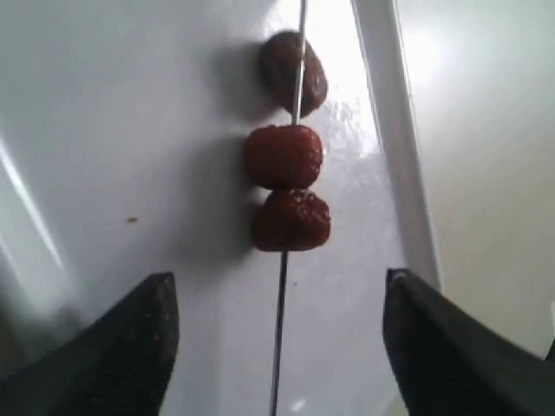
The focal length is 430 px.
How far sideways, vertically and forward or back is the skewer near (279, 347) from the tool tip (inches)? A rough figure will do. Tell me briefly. Approximately 0 inches left, 2 inches down and 2 inches forward.
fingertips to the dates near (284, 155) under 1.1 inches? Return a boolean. false
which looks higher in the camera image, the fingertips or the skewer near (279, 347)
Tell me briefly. In the camera image, the fingertips appear higher than the skewer near (279, 347).
